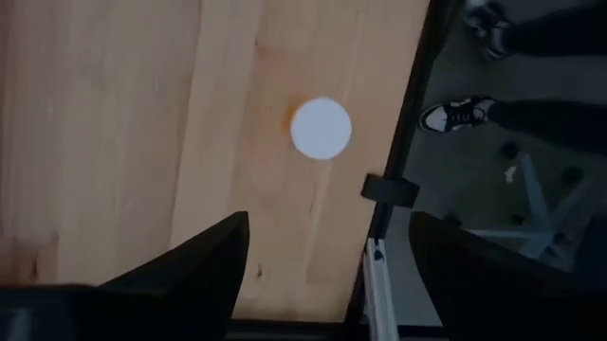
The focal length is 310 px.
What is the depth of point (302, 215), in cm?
31.0
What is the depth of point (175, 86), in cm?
25.7
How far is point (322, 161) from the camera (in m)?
0.301
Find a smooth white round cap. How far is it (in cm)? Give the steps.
Position in the image: (321, 124)
Endpoints: (307, 156), (334, 101)
Apparent size = √((334 − 307)² + (156 − 101)²) = 61 px
Actual size ≈ 4.4 cm
Depth = focal length × actual size / apparent size = 310 × 4.4 / 61 = 22.4 cm
